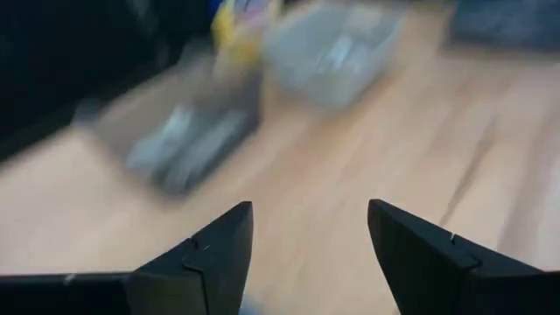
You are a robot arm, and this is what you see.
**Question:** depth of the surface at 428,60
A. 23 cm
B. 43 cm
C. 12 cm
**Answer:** B.

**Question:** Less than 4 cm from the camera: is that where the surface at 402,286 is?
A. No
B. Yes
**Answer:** A.

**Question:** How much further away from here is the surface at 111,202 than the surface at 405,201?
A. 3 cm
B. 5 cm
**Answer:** B.

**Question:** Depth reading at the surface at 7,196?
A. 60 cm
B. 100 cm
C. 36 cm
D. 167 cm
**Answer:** C.

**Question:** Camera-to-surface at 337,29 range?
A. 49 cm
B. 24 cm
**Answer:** A.

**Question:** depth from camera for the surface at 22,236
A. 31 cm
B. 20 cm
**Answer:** A.

